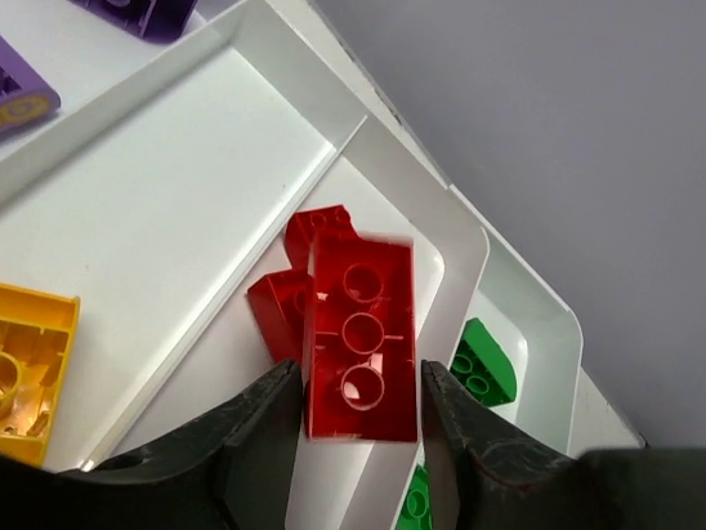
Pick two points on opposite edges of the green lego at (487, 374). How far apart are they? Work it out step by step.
True span ~ 4.4 cm
Opposite edges: (461, 340), (508, 402)
Span in pixels = sqrt((508 - 461)**2 + (402 - 340)**2) = 78 px
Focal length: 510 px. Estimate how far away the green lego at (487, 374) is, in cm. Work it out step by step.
Depth = focal length * true span / span in pixels = 510 * 4.4 / 78 = 28.8 cm
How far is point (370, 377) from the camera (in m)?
0.141
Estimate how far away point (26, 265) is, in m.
0.176
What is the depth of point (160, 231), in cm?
21.2
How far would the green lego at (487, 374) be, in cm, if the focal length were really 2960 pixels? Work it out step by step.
Depth = focal length * true span / span in pixels = 2960 * 4.4 / 78 = 167.0 cm
